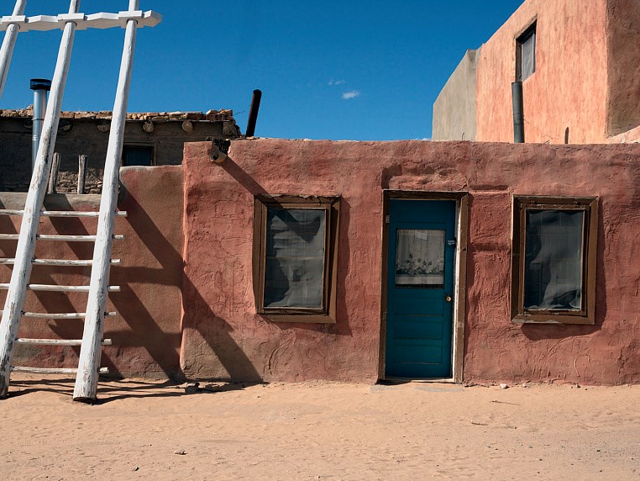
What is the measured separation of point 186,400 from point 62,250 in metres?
2.22

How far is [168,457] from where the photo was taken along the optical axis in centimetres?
446

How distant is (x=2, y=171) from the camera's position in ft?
42.7

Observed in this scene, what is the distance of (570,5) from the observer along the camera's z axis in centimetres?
927

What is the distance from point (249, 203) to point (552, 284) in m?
3.33

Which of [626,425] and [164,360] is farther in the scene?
[164,360]

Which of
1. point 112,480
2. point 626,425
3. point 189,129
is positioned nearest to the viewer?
point 112,480

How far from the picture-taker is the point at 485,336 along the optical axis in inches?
285

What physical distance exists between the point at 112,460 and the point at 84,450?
0.36 meters

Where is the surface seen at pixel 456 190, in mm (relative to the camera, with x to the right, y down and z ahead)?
(1440, -527, 7260)

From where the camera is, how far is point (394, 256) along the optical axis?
7362mm

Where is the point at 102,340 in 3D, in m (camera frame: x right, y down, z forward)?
(-2.07, 0.95, 6.27)

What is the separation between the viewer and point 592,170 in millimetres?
7359

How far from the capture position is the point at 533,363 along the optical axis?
23.8 ft

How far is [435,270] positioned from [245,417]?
2.75 m

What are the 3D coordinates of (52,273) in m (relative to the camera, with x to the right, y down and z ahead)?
(-2.89, 0.36, 7.11)

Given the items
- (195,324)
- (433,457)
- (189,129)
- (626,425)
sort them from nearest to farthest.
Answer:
(433,457)
(626,425)
(195,324)
(189,129)

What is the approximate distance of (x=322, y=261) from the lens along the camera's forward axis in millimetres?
7199

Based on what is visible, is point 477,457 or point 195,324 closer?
point 477,457

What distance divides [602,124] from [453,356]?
11.2 feet

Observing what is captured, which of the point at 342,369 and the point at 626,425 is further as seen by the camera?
the point at 342,369

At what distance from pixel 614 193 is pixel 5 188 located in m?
11.0

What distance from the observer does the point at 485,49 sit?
42.9ft
